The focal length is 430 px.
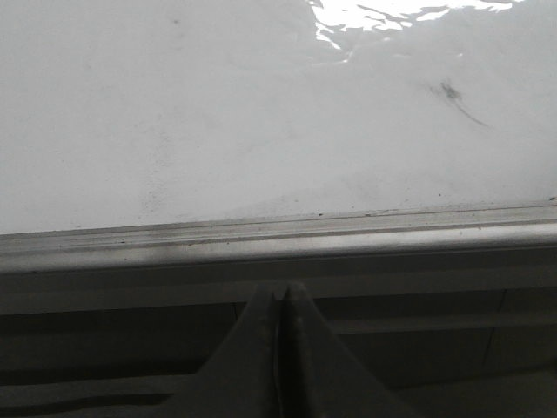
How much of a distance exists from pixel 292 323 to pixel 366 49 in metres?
0.15

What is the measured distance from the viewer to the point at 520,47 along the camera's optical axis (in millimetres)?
201

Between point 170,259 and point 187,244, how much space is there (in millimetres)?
11

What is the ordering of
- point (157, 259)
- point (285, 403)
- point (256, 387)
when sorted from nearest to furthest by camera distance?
point (256, 387) < point (285, 403) < point (157, 259)

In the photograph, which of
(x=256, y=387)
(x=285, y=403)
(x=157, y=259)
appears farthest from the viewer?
(x=157, y=259)

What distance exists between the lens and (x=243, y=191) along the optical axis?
0.651 feet

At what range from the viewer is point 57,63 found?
20.8cm

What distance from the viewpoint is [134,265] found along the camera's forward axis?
0.20 metres

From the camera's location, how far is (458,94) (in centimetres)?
20.0

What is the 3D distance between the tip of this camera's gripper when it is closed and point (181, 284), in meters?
0.09

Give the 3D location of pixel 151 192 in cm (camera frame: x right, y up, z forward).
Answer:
(-5.9, -0.1, 20.0)

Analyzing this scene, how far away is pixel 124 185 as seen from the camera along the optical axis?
20.1cm

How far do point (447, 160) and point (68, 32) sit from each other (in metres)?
0.19

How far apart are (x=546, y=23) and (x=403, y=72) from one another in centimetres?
7.0

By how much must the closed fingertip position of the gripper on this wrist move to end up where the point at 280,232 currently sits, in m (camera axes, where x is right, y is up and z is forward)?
(0.001, 0.014, 0.079)

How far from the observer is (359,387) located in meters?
0.07

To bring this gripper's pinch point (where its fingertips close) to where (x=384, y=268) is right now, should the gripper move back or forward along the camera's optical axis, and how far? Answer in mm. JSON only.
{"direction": "forward", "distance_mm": 72}

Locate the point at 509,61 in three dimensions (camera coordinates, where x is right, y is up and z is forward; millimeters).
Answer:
(107, 60, 201)

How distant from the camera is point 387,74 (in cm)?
20.2

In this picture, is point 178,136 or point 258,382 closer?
point 258,382

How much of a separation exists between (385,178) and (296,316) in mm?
118

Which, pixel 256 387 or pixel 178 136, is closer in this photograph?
pixel 256 387

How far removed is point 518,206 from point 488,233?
1.8cm

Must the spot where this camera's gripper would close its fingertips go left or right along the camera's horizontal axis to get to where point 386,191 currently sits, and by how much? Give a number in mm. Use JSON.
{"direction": "right", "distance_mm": 50}

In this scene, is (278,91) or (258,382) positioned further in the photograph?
(278,91)

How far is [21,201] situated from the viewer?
0.663 ft

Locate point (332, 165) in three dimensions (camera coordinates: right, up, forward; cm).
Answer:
(2.5, 1.2, 19.8)
